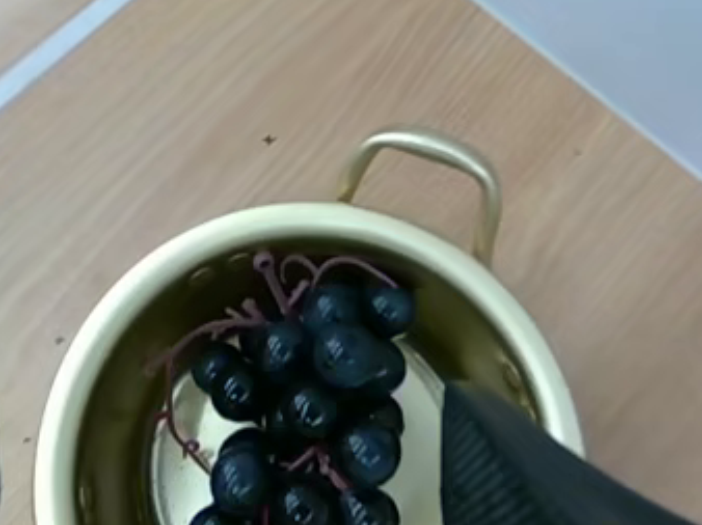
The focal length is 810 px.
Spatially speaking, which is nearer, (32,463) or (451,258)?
(451,258)

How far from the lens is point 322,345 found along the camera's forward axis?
273mm

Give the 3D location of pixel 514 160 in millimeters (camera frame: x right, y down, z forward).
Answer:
(74, -47, 371)

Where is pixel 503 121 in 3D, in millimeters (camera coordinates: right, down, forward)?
(71, -66, 376)

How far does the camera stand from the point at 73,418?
0.259m

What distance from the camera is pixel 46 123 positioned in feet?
1.205

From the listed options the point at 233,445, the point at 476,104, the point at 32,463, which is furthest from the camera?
the point at 476,104

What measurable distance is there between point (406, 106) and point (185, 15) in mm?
118

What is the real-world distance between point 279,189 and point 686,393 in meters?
0.192

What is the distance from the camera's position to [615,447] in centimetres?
33.7

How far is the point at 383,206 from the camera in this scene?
1.188ft

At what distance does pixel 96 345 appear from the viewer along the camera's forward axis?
10.44 inches

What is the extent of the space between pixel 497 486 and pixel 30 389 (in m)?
0.283

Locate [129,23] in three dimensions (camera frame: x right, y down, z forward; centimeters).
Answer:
(-10.9, -11.7, 38.4)

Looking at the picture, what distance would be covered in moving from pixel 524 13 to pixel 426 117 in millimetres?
63

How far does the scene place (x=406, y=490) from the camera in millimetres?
313

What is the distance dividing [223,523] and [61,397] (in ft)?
0.218

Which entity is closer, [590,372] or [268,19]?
[590,372]

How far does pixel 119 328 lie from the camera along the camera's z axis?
268 millimetres

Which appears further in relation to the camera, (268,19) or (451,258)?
(268,19)

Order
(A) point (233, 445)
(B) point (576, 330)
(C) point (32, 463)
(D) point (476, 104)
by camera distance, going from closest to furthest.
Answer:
1. (A) point (233, 445)
2. (C) point (32, 463)
3. (B) point (576, 330)
4. (D) point (476, 104)

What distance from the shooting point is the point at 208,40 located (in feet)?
1.257

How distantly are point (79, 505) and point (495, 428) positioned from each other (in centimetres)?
19.4
